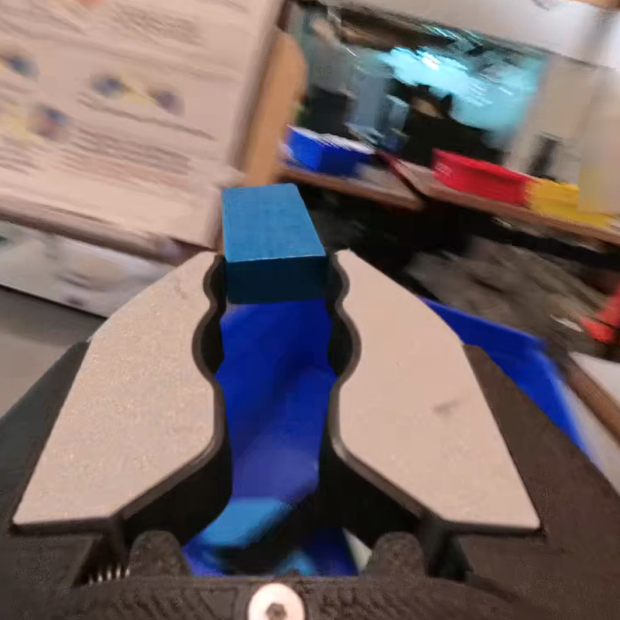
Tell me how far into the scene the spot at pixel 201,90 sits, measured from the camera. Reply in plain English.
About 39.8 cm from the camera.
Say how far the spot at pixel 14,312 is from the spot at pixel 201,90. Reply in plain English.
Best guess: 26.1 cm.
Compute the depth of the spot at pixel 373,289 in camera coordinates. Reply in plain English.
Roughly 11.1 cm.
